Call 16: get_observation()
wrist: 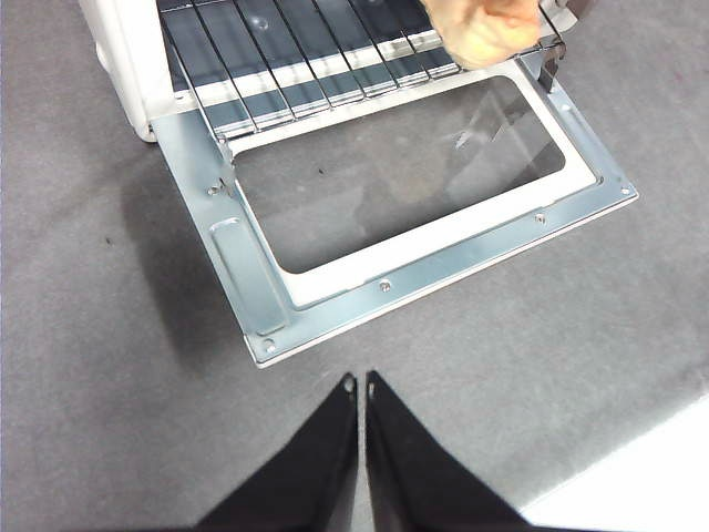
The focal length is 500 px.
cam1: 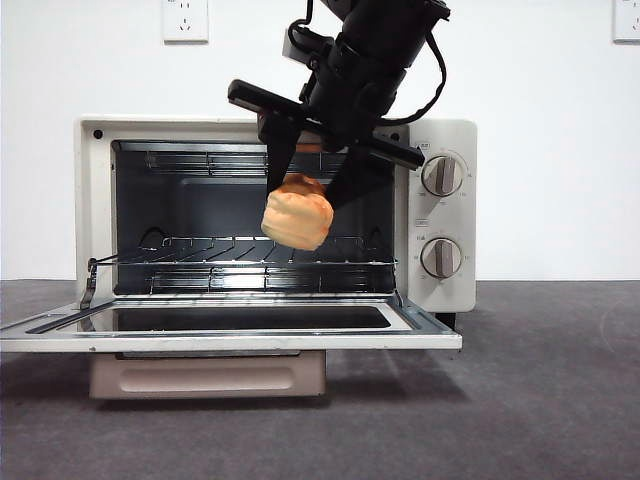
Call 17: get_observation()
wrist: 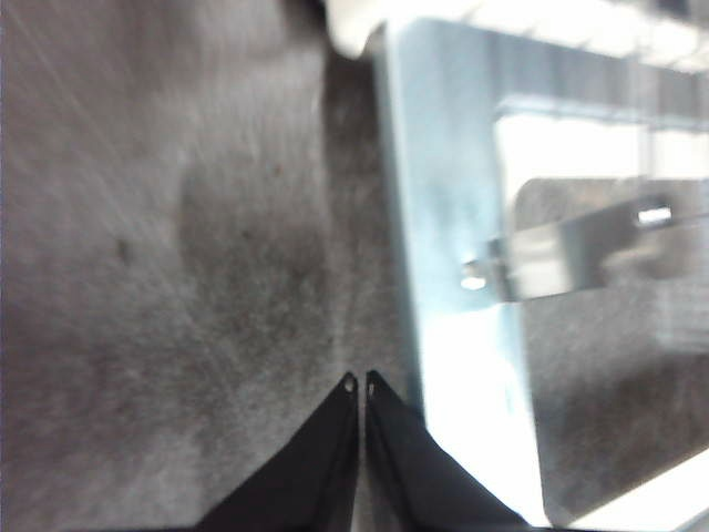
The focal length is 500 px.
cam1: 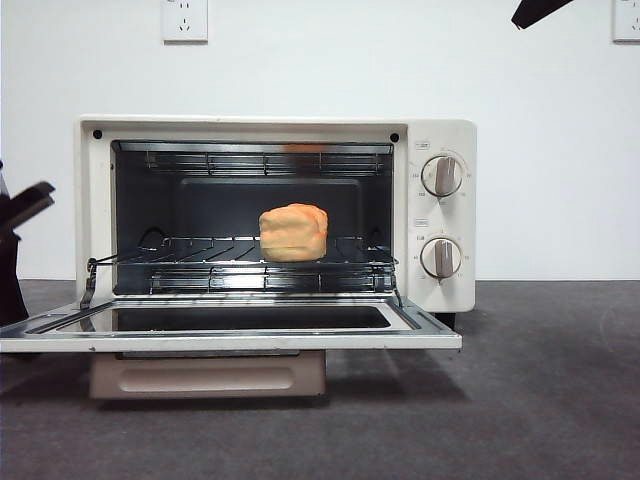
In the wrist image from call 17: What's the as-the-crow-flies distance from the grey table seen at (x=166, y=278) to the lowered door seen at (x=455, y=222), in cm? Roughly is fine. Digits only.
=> 9
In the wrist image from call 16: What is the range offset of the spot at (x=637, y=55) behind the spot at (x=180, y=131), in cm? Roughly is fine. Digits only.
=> 18
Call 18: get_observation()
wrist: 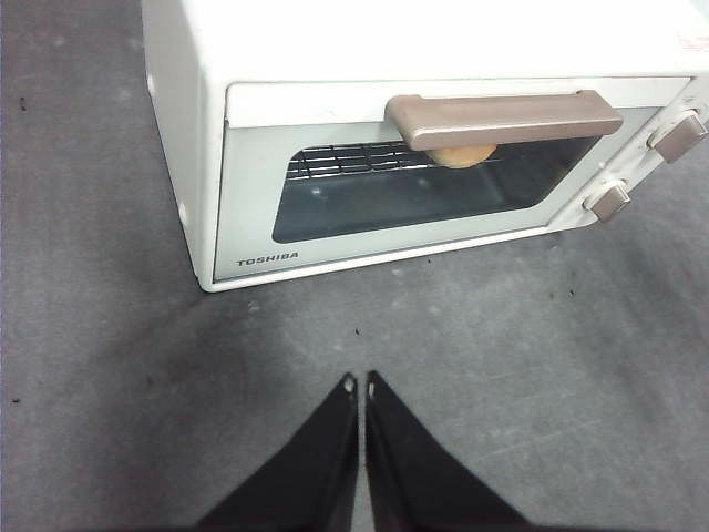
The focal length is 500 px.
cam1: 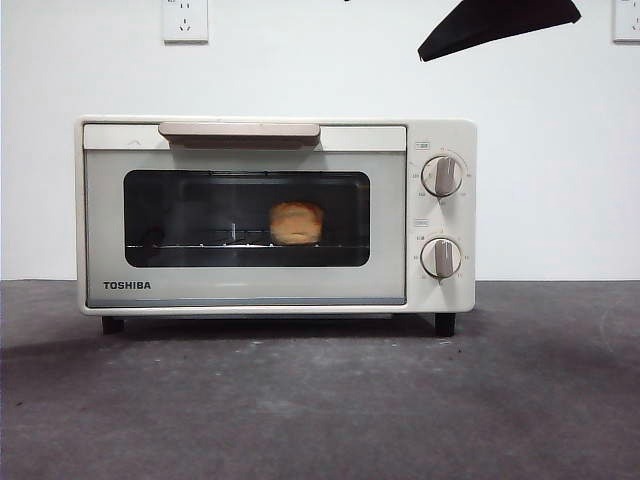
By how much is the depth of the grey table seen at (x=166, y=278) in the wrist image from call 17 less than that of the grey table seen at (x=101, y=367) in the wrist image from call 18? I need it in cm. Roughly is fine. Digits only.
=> 20
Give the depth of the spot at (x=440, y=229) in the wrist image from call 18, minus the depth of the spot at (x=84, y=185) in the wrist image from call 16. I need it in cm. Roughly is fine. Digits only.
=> 6
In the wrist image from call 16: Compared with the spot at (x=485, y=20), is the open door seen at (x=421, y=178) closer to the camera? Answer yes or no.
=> No
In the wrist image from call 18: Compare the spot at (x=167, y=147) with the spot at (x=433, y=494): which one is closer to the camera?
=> spot at (x=433, y=494)
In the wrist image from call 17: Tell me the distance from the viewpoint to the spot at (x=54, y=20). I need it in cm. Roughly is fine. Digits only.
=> 11
